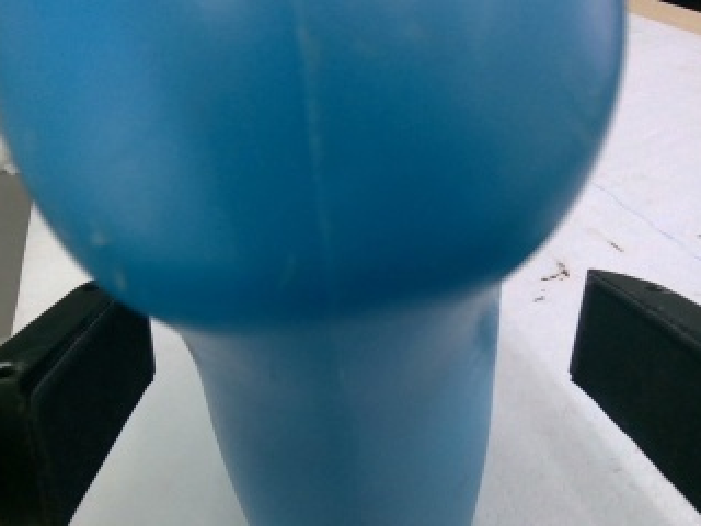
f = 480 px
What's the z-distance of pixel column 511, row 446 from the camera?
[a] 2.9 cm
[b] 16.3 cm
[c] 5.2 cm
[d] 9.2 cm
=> b
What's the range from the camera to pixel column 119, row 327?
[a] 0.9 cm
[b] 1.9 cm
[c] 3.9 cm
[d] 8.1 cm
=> d
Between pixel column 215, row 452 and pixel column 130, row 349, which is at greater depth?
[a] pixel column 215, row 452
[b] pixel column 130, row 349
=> a
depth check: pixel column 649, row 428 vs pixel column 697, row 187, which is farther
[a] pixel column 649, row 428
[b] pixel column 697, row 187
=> b
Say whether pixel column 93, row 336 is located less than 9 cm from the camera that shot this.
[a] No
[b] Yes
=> b
